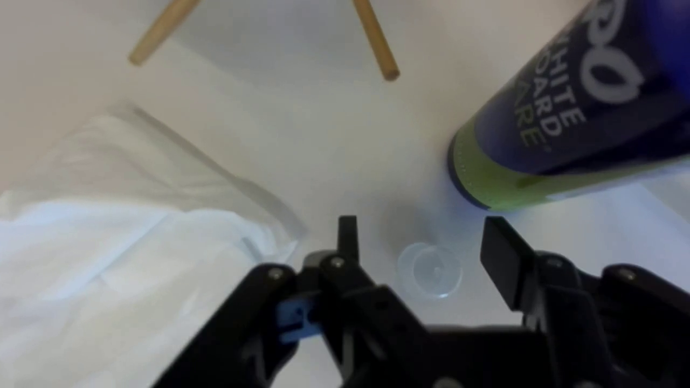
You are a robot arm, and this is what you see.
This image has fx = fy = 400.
Q: Which one is more distant from the lens: the surface at <447, 16> or the crumpled white tissue at pixel <134, 243>?
A: the surface at <447, 16>
Q: Guess how far the surface at <632, 165> is from the lens. (Unit: inches) A rough figure will do.
A: 4 inches
Q: is the surface at <432, 17> closer than 7 inches to the camera
A: no
Q: Of the two, the surface at <225, 214> and the surface at <187, 56>, which is closest to the camera?
A: the surface at <225, 214>
Q: Work out how far the surface at <147, 149> is from the camera's viewpoint. (Unit: inches) A rough figure will do.
A: 7 inches
